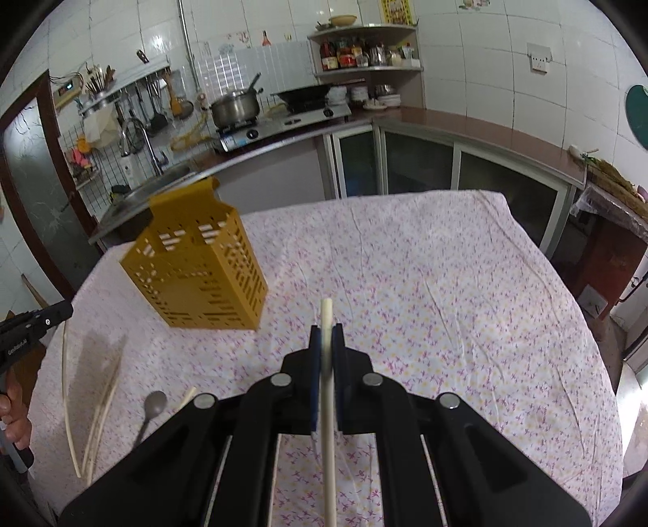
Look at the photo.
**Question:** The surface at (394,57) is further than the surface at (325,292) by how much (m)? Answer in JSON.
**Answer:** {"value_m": 0.848}

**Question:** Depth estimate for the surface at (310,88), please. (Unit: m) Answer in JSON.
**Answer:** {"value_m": 1.115}

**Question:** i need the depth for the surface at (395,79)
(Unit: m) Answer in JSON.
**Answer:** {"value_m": 1.445}

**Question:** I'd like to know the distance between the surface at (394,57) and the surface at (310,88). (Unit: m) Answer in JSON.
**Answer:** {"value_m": 0.686}

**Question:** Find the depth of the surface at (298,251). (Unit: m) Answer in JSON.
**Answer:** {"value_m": 0.398}

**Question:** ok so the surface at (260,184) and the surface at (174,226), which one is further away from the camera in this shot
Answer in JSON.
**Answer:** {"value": "surface at (260,184)"}

